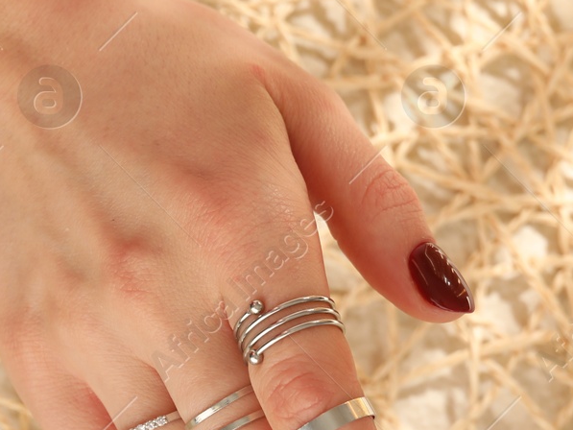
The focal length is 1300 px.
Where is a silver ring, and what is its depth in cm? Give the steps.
Pixel: (285, 324)
Edges: (238, 340), (334, 306)
Size in the image = sqrt((334 - 238)**2 + (340 - 306)**2) = 102 px
Real size ~ 2.0 cm
Distance from the camera = focal length * real size / size in the image = 1300 * 2.0 / 102 = 25.5 cm
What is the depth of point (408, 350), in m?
0.32
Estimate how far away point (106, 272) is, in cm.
26.5
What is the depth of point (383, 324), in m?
0.33
